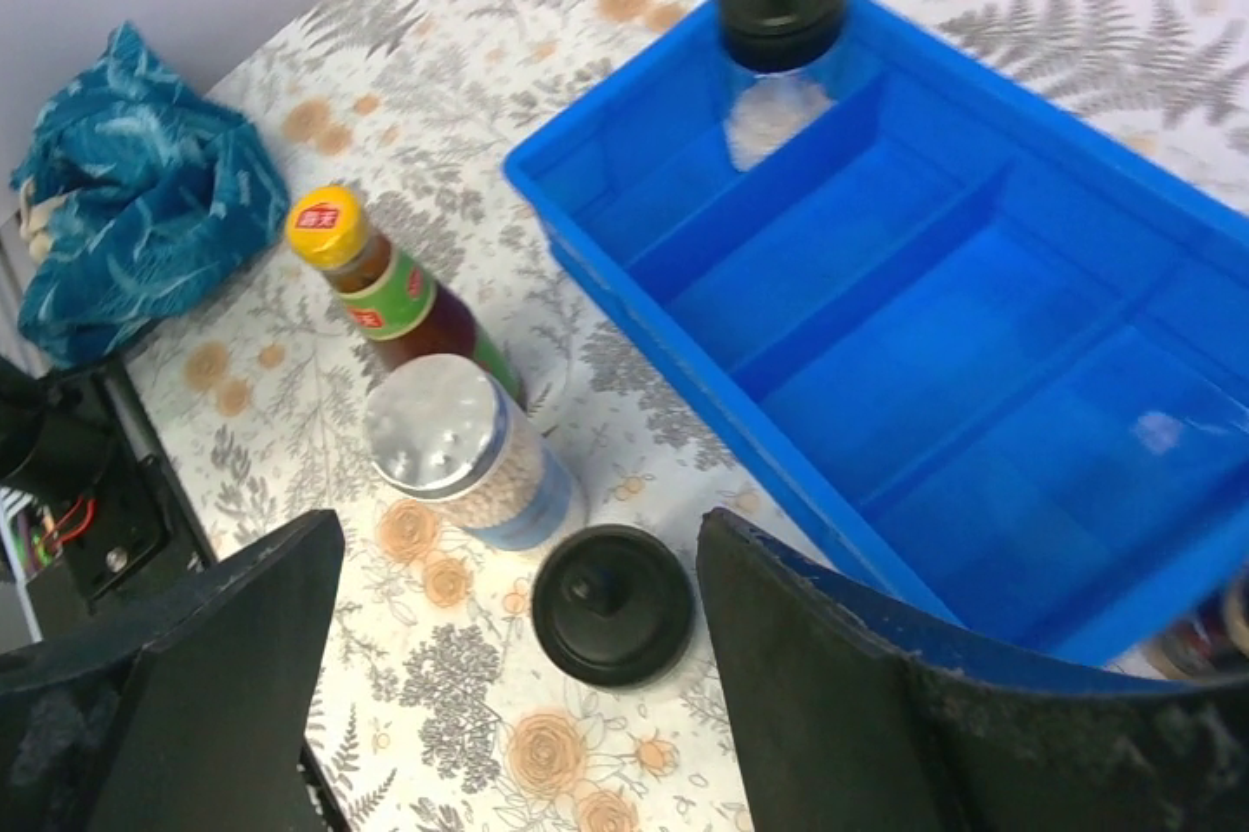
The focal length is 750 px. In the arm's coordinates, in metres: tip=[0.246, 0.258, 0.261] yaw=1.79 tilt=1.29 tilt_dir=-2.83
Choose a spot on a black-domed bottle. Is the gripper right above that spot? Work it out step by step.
Black-domed bottle: at (614, 602)
Going straight down, the gripper lands at: (641, 617)
Error right in the image ~ -0.009 m
Error up in the image ~ 0.006 m
Image right, in the arm's axes = (cos(yaw), sin(yaw)) = (cos(1.79), sin(1.79)) = (-0.217, 0.976)
Image up, in the arm's axes = (-sin(yaw), cos(yaw)) = (-0.976, -0.217)
Move = error right * image right + error up * image up = -0.009 * (-0.217, 0.976) + 0.006 * (-0.976, -0.217) = (-0.004, -0.010) m
New position = tip + move = (0.246, 0.258) + (-0.004, -0.010) = (0.242, 0.248) m
Length of the move = sqrt((-0.004)**2 + (-0.010)**2) = 0.011 m
Lined up (within 0.02 m)? 0.011 < 0.02, so yes
